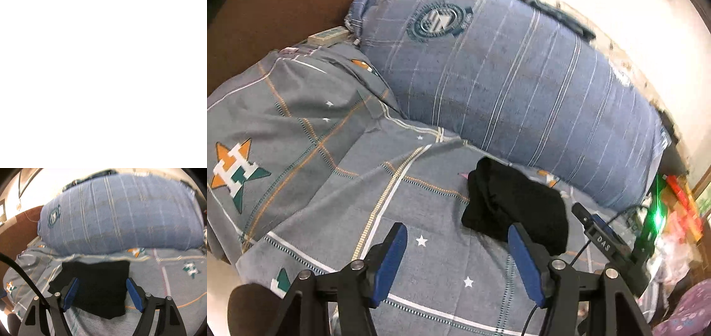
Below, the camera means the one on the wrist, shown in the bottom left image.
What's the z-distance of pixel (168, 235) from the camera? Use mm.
278 millimeters
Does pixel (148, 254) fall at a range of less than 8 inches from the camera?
no
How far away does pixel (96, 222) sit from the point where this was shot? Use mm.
364 millimeters
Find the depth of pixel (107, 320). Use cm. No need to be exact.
14 centimeters
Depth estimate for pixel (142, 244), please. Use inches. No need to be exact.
13 inches
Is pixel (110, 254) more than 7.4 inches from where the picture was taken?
yes
